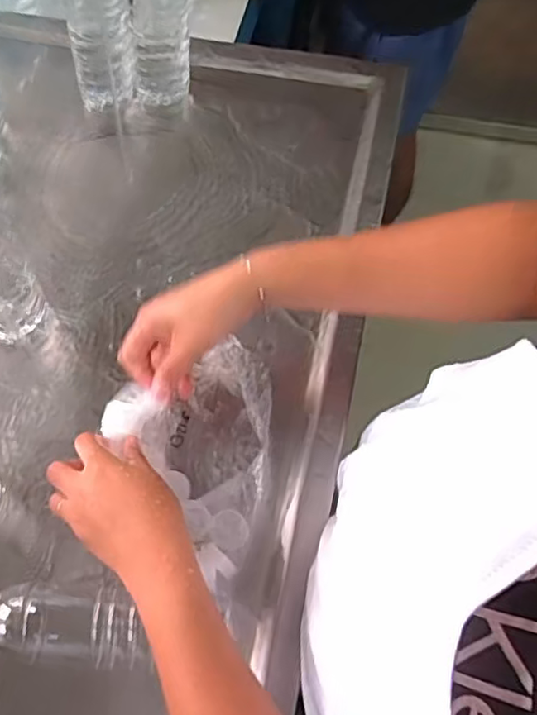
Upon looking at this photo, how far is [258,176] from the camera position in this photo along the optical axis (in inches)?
25.72

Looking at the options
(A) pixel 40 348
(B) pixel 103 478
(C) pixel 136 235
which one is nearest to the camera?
(B) pixel 103 478

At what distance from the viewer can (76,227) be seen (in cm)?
60.2

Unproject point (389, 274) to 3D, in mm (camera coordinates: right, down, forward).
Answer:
(80, -61, 471)

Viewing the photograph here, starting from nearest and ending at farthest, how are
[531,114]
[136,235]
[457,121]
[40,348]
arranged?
[40,348] → [136,235] → [457,121] → [531,114]

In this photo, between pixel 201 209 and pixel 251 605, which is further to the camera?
pixel 201 209

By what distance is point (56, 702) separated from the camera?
436mm

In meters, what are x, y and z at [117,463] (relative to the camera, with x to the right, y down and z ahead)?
(-0.117, 0.078, 0.435)

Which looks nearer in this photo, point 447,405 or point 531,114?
point 447,405

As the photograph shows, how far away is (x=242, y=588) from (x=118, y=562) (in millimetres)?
122

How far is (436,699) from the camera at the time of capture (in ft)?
0.875

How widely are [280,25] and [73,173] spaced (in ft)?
4.905

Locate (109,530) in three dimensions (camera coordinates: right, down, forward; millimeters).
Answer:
(-115, 121, 409)

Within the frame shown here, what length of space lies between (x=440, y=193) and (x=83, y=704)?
72.68 inches

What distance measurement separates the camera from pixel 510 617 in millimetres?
243

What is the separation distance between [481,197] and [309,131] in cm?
145.8

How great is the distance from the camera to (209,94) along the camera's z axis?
698 millimetres

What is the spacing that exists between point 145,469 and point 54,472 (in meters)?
0.078

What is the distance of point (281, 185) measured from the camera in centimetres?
65.1

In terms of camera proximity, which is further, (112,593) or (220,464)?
(220,464)

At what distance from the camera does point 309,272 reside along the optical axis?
46.8cm

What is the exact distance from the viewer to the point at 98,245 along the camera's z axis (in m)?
0.599

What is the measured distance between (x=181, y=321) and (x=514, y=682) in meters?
0.316
